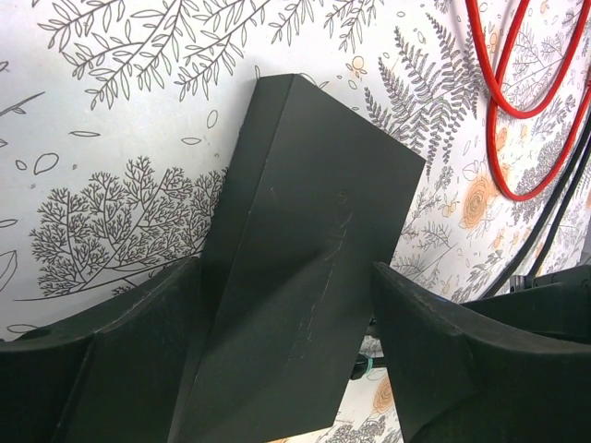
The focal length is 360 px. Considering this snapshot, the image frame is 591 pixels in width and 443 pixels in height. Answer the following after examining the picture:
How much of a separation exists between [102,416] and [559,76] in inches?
16.83

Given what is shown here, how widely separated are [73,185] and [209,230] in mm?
54

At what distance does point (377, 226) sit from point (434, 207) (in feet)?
0.341

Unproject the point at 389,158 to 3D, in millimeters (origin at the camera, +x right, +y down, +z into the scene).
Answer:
(49, -32, 175)

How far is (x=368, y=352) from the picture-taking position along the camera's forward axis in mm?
260

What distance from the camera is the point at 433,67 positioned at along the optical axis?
220 millimetres

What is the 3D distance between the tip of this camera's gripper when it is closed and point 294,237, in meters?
0.013

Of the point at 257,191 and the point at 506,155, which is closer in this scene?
the point at 257,191

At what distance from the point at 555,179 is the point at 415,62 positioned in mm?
313

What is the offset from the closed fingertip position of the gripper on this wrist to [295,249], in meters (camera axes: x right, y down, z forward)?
(0.004, -0.008, 0.003)

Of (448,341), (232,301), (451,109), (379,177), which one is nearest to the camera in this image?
(448,341)

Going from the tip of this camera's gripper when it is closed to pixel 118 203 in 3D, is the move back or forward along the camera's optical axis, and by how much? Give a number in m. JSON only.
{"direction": "back", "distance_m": 0.019}

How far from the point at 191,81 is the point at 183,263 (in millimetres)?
68

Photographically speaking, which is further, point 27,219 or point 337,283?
point 337,283

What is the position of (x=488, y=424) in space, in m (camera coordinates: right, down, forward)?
(0.037, 0.037, 0.067)

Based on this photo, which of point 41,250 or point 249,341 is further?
point 249,341

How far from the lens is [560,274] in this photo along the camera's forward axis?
17.1 centimetres

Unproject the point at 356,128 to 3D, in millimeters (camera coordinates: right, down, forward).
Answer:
(30, -42, 157)

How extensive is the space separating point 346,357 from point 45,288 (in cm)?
14.5

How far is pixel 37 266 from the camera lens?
0.120 metres

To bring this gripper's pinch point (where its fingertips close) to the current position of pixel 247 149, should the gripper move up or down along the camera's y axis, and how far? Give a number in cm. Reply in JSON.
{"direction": "up", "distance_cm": 4.8}

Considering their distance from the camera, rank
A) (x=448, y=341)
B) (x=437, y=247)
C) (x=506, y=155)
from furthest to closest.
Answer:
1. (x=506, y=155)
2. (x=437, y=247)
3. (x=448, y=341)

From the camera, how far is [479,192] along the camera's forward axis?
303mm

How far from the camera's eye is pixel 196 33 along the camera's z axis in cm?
13.1

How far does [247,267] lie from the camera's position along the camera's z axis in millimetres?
141

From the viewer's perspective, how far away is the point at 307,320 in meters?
0.168

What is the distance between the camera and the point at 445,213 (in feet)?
0.907
